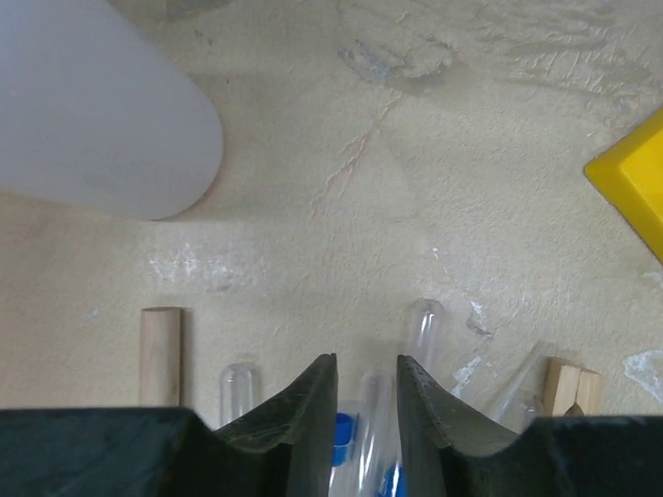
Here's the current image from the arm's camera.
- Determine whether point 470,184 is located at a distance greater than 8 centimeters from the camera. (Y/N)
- Y
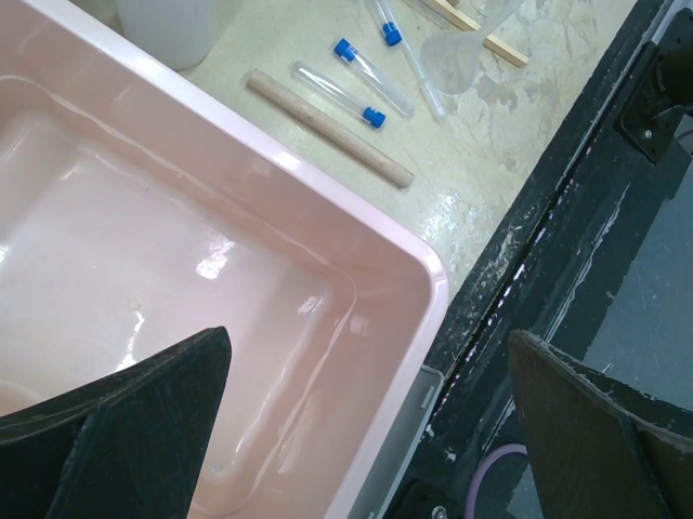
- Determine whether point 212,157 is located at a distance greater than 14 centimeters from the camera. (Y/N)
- Y
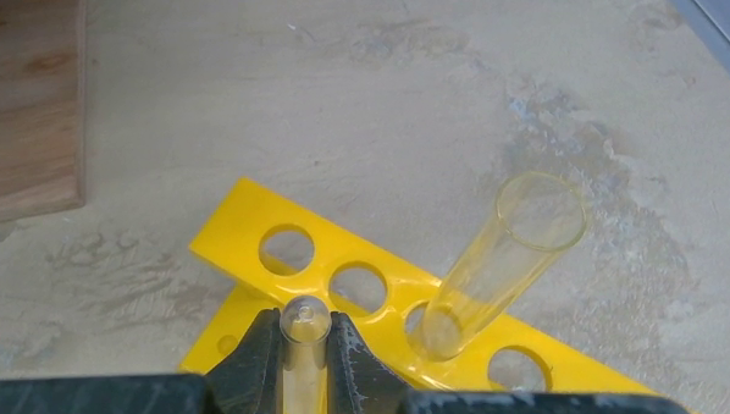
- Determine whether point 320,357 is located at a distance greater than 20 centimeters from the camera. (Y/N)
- N
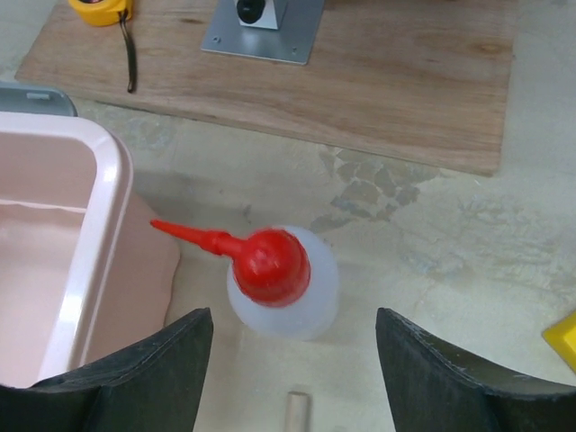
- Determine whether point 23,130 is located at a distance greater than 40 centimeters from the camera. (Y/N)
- N
